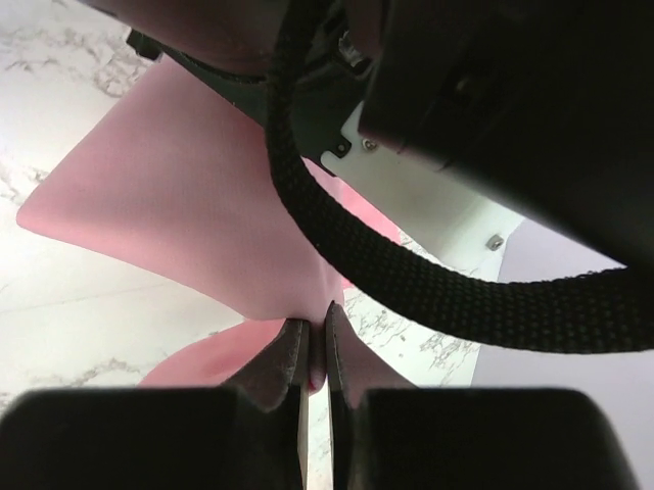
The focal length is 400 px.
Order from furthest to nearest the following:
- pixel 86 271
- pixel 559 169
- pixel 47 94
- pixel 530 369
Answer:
1. pixel 530 369
2. pixel 86 271
3. pixel 47 94
4. pixel 559 169

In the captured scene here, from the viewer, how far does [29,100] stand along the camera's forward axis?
0.714 ft

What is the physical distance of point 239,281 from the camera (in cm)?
14.3

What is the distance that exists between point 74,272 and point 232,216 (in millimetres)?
175

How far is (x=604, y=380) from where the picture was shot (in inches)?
17.89

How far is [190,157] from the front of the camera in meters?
0.151

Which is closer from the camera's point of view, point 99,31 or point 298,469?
point 298,469

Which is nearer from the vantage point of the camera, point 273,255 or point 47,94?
point 273,255

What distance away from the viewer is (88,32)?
0.221 m

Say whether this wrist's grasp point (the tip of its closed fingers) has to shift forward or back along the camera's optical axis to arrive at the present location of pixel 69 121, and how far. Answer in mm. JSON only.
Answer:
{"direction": "forward", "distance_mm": 82}

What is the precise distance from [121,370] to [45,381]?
4.7 centimetres

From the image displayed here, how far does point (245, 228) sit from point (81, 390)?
114 mm

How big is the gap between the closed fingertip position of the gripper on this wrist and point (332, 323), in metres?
0.039

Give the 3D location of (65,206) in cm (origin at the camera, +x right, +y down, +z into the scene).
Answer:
(-9.5, -1.4, 14.6)

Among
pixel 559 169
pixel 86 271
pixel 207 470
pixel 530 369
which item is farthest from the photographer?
pixel 530 369

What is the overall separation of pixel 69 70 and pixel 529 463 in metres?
0.275

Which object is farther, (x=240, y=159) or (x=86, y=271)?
(x=86, y=271)

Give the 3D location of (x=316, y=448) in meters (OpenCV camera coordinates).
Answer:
(-0.011, 0.238, 0.467)

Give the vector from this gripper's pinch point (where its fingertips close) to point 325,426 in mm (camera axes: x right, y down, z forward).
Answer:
(2, 188, 313)

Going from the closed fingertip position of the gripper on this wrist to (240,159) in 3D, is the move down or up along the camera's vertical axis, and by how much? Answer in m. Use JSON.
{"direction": "up", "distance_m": 0.054}

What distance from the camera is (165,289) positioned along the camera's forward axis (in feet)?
0.975

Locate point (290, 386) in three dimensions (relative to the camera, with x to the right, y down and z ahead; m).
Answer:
(-0.006, 0.023, 0.067)

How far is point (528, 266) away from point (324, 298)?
1.519 feet

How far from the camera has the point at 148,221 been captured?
0.146 m

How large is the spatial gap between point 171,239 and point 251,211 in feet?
0.103

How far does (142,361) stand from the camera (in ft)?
1.016

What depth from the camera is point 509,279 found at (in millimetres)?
544
